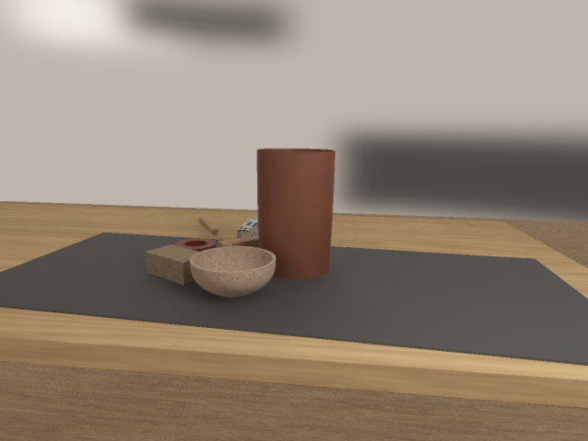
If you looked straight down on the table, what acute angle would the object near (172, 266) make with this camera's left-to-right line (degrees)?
~35 deg
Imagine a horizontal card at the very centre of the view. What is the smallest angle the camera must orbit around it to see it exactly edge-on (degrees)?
~13 deg
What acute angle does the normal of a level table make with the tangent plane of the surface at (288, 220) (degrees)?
~1 deg
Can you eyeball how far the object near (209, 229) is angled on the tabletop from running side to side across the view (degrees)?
~65 deg
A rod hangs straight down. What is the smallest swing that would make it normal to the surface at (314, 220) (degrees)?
~89 deg
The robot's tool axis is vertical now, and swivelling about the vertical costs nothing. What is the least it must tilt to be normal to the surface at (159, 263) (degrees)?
~90 deg
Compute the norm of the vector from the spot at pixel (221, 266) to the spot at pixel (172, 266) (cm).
~6 cm
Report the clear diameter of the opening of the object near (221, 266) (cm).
~9 cm
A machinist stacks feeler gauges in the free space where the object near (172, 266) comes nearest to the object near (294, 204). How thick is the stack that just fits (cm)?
~7 cm
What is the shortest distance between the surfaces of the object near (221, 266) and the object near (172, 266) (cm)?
~1 cm
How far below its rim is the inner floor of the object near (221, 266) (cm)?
~3 cm
